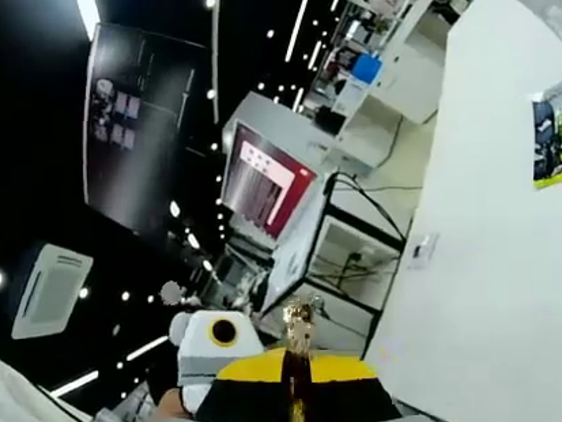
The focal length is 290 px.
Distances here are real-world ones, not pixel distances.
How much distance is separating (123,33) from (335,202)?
1787mm

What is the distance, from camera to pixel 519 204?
0.256 m

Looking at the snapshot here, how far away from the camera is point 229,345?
237 millimetres

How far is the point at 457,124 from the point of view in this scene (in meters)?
0.507

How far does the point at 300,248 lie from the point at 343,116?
333.6 centimetres

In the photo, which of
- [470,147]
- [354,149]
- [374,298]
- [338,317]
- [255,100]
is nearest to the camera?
[470,147]

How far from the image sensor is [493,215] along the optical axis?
0.984ft

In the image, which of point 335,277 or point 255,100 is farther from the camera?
point 255,100

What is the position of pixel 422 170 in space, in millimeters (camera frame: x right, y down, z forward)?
(1283, -379, 2389)

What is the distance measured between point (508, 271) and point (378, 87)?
2.917 m

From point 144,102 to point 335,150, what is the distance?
3.867 m

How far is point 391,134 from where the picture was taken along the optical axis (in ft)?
12.017

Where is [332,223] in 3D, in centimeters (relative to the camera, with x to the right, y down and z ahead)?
(37.1, 9.2, 204.8)

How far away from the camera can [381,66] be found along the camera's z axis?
2.676 m

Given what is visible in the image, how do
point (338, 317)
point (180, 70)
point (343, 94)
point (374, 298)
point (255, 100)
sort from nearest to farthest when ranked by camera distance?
point (180, 70)
point (338, 317)
point (374, 298)
point (343, 94)
point (255, 100)

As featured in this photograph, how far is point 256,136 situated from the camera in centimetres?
63.7

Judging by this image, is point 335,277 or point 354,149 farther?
point 354,149

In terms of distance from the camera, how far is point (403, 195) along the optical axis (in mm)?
2585

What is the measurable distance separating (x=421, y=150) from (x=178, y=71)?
266.3 cm

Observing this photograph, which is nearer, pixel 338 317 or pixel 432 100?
pixel 338 317

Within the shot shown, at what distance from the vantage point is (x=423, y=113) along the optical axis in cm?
269.0

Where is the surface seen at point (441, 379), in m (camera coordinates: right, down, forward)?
(0.180, 0.189, 0.247)

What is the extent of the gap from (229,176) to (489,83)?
2.262 feet
